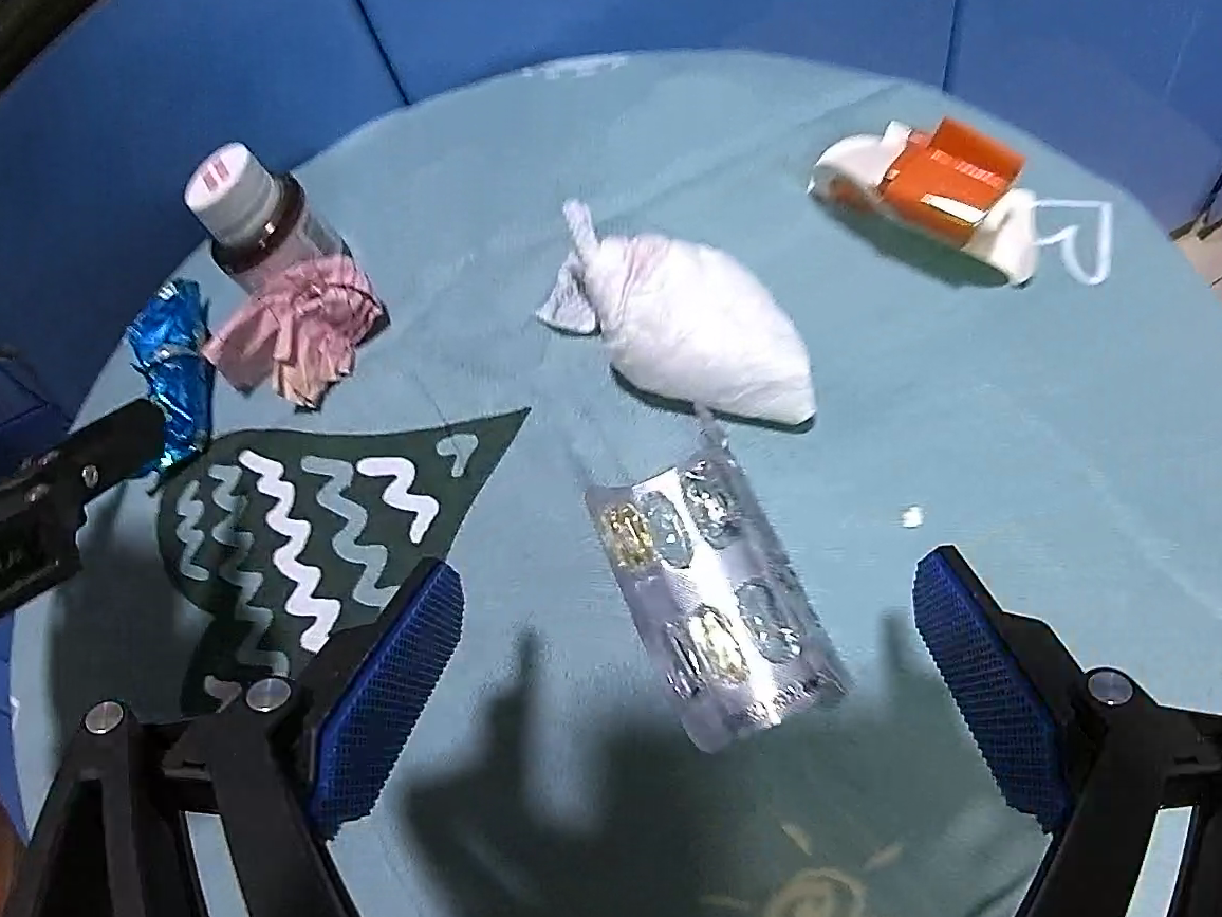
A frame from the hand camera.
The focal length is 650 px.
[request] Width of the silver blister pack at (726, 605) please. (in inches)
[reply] Probably around 1.7 in.
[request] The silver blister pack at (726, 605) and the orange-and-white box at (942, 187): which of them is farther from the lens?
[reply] The farther one is the orange-and-white box.
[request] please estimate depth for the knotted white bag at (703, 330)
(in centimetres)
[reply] Looks like 17.2 cm.
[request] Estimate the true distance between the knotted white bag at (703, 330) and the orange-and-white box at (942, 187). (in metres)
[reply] roughly 0.086 m
